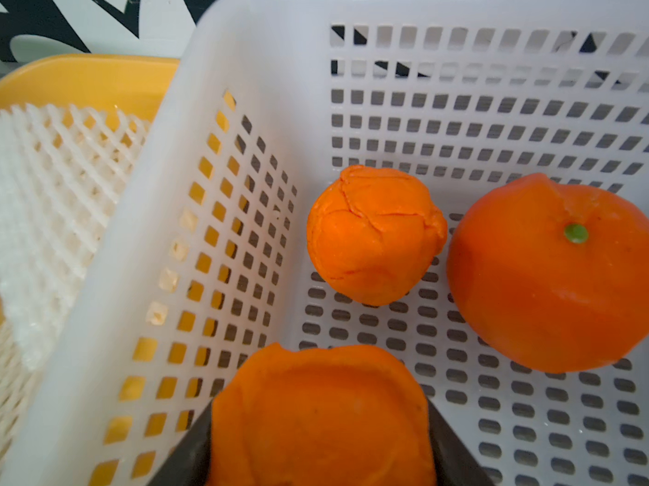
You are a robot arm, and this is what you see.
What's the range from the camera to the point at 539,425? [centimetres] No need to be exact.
Around 16 cm.

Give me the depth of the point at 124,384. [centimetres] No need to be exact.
I'd say 9 cm.

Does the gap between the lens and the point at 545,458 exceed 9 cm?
yes

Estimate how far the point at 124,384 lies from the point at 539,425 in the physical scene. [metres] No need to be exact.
They're about 0.18 m apart.

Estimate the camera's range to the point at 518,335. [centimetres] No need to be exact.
I'd estimate 12 cm.

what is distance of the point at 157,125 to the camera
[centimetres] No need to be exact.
About 11 cm.

